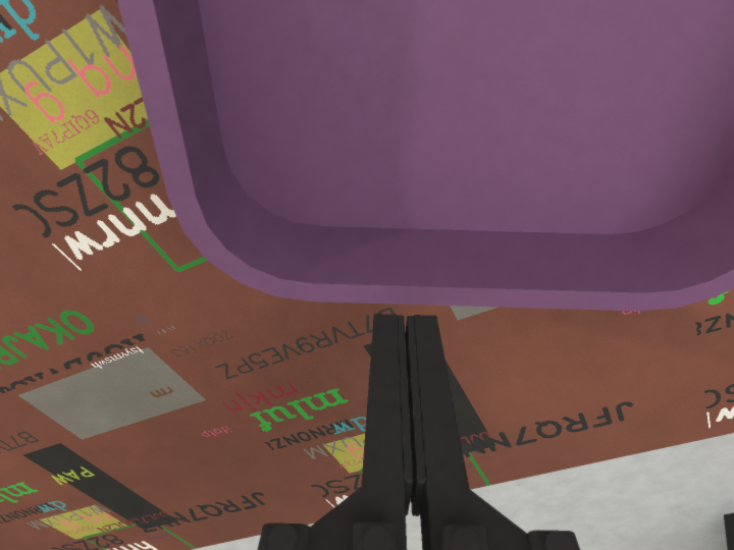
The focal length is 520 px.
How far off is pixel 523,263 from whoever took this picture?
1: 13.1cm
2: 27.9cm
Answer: 1
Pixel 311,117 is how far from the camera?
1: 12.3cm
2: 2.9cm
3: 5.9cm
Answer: 1
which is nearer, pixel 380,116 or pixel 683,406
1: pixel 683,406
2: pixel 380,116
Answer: 2
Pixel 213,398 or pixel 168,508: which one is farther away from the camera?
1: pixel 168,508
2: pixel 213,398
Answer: 1
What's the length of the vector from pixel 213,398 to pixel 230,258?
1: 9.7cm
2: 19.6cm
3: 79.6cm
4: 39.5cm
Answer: 1
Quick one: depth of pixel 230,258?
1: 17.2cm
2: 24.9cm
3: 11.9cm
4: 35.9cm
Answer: 3
